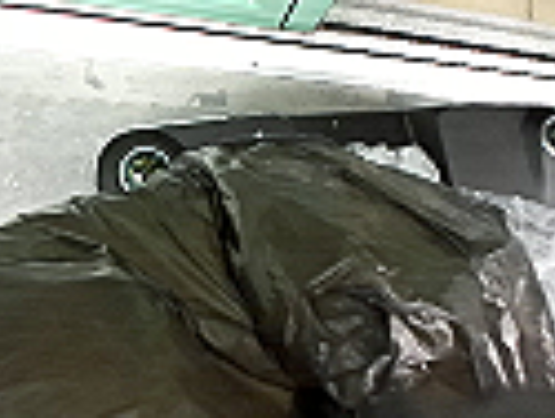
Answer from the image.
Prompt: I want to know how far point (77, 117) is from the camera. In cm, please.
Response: approximately 67.9 centimeters

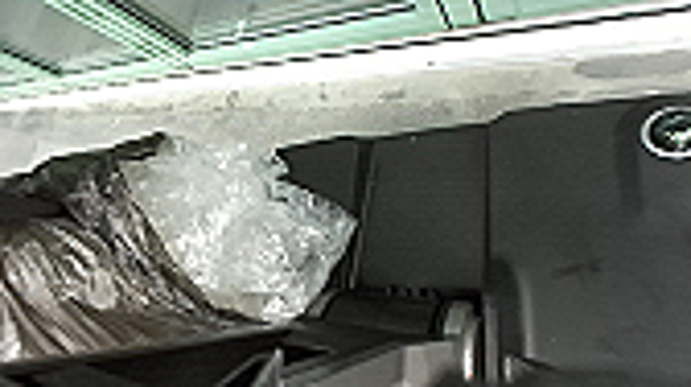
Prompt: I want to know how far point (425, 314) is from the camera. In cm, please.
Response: approximately 35.4 centimeters

